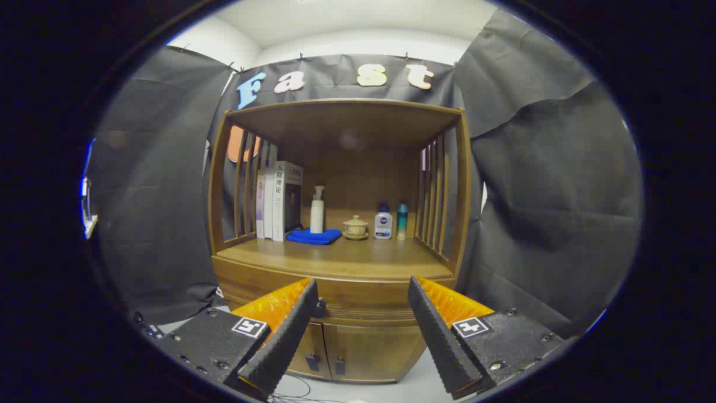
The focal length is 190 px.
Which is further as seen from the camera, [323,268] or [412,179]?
[412,179]

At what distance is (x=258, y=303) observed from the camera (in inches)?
3.54

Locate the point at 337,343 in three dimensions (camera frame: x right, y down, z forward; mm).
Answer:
(-53, 382, 316)

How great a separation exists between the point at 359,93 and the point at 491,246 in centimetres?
117.1

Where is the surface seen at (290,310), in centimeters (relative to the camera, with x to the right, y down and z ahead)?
(-4.2, 7.5, 9.1)

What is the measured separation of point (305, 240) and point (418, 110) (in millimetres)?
485

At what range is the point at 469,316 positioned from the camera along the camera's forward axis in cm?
7.1

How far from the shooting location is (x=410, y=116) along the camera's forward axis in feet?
1.188

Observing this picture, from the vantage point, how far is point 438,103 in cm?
88.2

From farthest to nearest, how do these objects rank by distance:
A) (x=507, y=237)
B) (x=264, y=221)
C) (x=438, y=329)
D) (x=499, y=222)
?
(x=499, y=222)
(x=507, y=237)
(x=264, y=221)
(x=438, y=329)

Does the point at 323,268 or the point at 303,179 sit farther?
the point at 303,179

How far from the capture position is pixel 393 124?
0.418m

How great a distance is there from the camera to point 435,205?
0.481 meters

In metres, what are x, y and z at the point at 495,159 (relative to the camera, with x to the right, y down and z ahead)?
(0.665, -0.238, 0.716)

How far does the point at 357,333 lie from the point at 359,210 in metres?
0.466

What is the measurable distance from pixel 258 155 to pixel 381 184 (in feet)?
1.426

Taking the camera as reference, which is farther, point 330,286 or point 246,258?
point 246,258

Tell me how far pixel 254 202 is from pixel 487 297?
1047 mm

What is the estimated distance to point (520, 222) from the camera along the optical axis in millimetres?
553

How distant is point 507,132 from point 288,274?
0.999 meters

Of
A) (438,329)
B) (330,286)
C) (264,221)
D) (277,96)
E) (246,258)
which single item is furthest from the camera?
(277,96)

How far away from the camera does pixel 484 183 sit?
882 mm

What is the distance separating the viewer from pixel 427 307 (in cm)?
9.3
